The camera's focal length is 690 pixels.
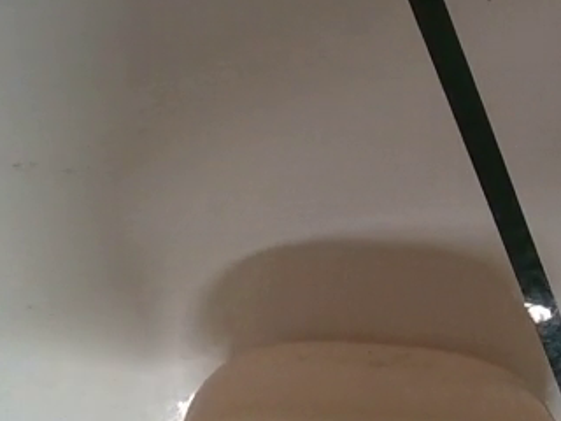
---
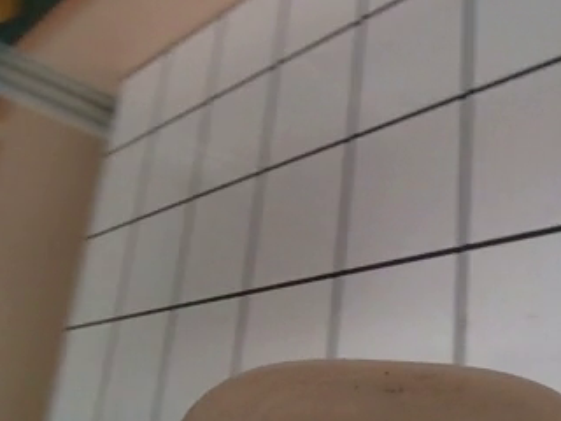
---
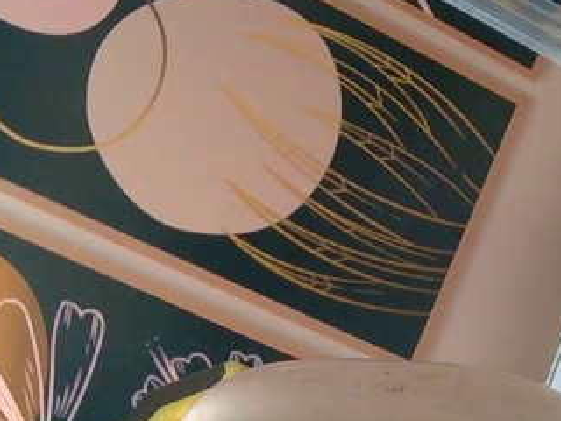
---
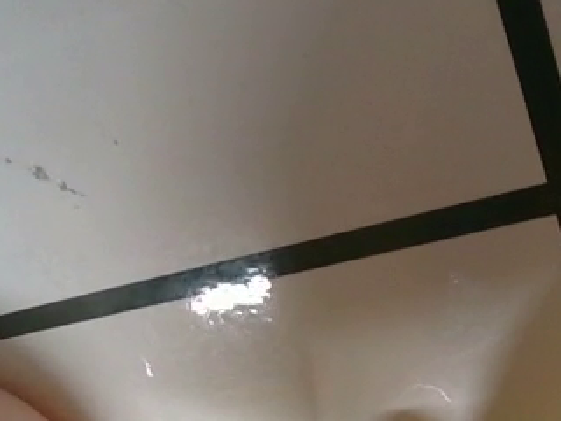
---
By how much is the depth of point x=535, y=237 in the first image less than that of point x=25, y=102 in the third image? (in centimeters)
61.7

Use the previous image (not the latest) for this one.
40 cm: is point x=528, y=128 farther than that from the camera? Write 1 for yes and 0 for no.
1

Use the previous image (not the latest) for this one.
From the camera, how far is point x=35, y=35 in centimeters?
71.7

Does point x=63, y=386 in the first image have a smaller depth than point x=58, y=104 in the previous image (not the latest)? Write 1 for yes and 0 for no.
1

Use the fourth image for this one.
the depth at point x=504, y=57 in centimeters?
6.6

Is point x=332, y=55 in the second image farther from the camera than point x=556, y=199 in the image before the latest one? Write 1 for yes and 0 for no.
0

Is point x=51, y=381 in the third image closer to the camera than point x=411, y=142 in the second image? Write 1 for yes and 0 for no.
0

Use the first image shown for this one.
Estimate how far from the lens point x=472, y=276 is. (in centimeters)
9.4

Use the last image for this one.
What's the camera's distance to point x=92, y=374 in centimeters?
10.6

